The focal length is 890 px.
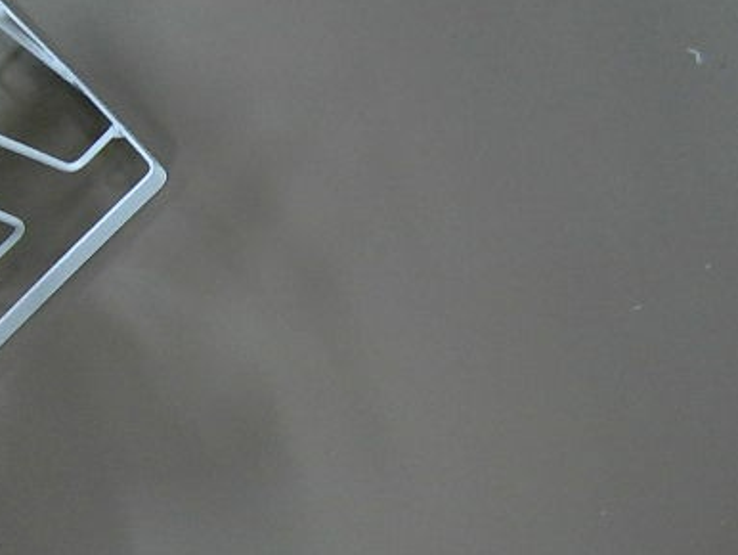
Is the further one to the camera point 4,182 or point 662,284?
point 4,182

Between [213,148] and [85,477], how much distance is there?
0.147m

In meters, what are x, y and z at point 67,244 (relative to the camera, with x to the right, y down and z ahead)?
(-0.128, -0.014, 0.386)

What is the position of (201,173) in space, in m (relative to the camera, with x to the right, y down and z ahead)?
(-0.071, -0.044, 0.384)

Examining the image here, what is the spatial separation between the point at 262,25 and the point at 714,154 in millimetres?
196

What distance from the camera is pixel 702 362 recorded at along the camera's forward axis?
1.114ft

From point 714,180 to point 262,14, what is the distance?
0.662 feet

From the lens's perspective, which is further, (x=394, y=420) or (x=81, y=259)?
(x=81, y=259)

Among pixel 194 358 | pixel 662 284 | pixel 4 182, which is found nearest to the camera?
pixel 662 284

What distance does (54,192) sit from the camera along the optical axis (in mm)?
391

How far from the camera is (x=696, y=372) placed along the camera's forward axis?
339 millimetres

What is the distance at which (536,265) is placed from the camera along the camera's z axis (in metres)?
0.356

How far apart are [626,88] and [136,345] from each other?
228mm

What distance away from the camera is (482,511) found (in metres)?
0.343

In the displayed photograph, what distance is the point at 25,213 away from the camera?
1.286 feet

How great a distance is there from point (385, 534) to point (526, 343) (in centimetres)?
9.4

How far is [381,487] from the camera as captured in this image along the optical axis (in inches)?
13.81

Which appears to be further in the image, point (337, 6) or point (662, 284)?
point (337, 6)

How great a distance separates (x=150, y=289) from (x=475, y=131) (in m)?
0.151

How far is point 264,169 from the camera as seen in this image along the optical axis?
38.0 cm

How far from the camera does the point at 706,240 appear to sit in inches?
13.67

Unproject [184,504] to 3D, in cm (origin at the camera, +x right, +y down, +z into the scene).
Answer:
(-7.5, 9.2, 36.2)

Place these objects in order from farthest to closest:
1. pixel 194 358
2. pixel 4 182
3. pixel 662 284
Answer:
pixel 4 182 → pixel 194 358 → pixel 662 284
